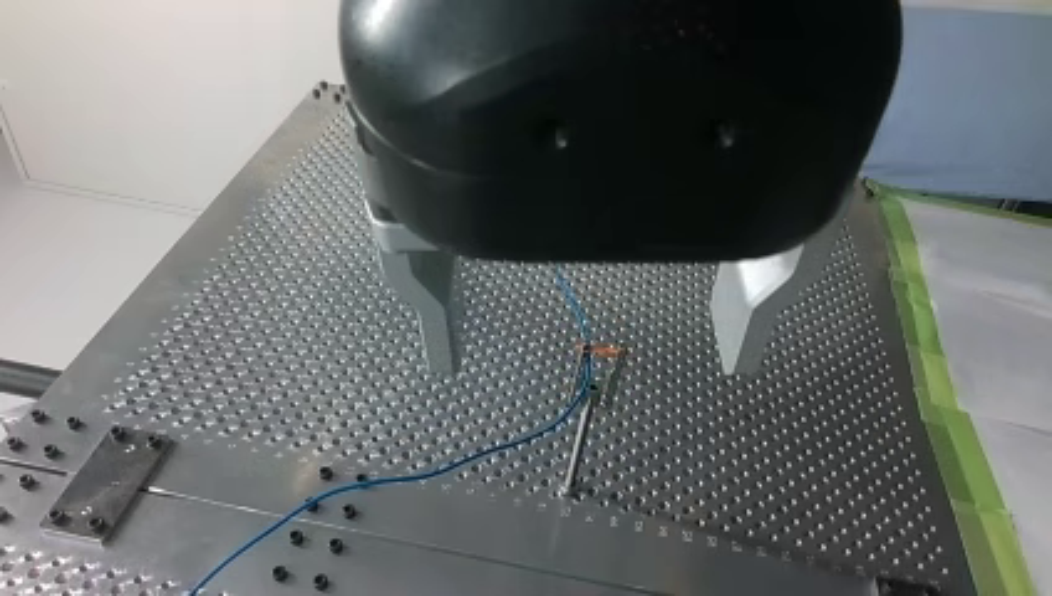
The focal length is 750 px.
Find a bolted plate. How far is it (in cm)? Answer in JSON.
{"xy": [107, 478], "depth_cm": 58.3}
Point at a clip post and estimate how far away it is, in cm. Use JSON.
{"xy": [576, 455], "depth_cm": 60.2}
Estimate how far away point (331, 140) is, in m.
1.009
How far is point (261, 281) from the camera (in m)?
0.778
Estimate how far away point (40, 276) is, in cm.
172.9
